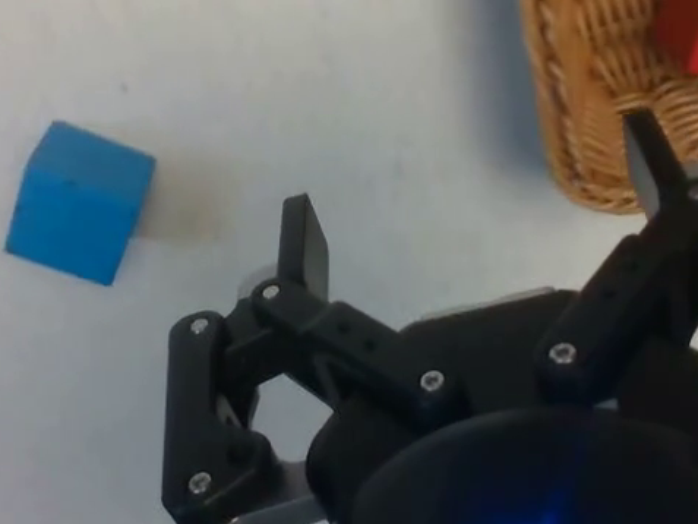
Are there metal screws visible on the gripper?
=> Yes, several metal screws can be seen on the gripper's joints.
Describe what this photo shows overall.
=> A black robot gripper with open fingers is held over a pale surface. A blue block lies to the left, and part of a woven basket with something red in it is visible at the upper right.
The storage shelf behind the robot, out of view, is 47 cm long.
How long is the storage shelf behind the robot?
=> The storage shelf is 47 cm long.
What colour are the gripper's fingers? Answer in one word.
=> Black
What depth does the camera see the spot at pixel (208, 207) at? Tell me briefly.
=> Somewhere near 44.7cm.
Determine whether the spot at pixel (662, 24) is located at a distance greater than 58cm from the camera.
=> Nope.
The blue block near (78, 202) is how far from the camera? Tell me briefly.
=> Approximately 39.1cm.
